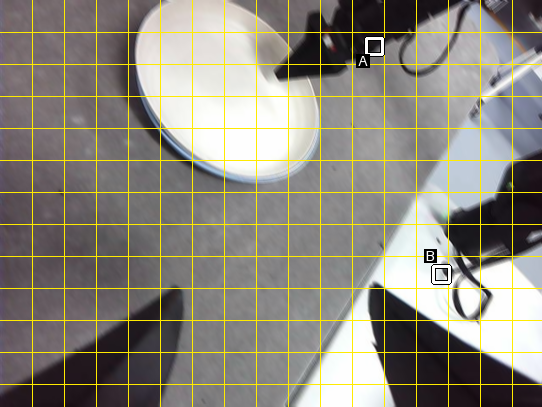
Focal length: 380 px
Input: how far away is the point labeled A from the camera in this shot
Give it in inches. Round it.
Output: 16 inches.
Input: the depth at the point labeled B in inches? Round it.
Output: 19 inches.
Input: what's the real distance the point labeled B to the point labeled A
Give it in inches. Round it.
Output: 11 inches.
